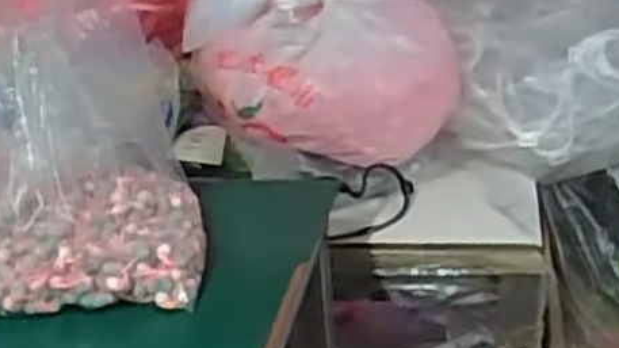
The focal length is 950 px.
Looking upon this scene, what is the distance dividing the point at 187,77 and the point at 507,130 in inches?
13.09

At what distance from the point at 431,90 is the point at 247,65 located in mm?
179

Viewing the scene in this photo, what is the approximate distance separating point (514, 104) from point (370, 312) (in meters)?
0.26

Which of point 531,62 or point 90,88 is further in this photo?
point 531,62

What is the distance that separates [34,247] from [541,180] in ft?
1.64

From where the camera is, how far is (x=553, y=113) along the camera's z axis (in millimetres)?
921

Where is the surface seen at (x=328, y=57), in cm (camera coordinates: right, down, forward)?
(1.7, -10.4, 85.1)

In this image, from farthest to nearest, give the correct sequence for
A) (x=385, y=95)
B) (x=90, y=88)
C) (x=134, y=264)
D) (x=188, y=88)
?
(x=188, y=88) → (x=385, y=95) → (x=90, y=88) → (x=134, y=264)

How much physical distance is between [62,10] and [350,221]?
360 mm

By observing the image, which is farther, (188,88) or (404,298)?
(188,88)

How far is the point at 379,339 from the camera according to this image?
0.92 meters

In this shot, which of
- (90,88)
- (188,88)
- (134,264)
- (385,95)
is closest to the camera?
(134,264)

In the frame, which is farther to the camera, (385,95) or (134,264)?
(385,95)

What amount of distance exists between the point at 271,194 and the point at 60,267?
0.25 meters

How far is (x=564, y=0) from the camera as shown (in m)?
1.00

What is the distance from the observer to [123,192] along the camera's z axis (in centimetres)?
72.0

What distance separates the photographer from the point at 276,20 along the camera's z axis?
865mm

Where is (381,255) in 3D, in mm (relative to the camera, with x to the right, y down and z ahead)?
(66, 75, 871)

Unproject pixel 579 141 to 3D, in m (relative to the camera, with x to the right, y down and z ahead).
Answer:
(0.261, -0.031, 0.917)

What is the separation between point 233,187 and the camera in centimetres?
83.6

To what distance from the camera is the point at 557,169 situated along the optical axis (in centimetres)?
92.7

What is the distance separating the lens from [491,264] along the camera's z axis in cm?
85.8

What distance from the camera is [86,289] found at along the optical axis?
2.107 feet
